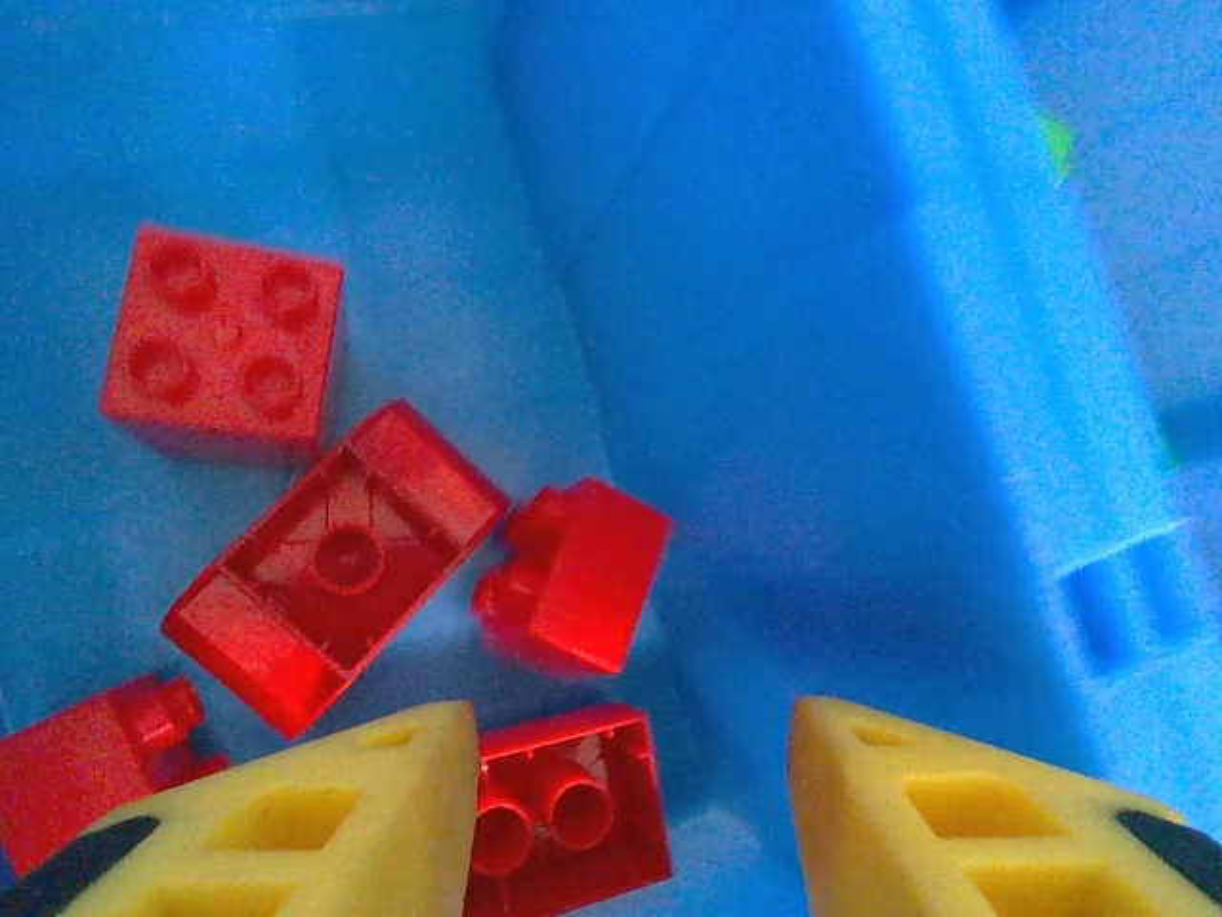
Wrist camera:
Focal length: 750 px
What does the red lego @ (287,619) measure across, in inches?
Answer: 1.2 inches
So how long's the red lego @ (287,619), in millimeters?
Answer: 55 millimeters
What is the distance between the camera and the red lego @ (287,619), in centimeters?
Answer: 12.5 centimeters
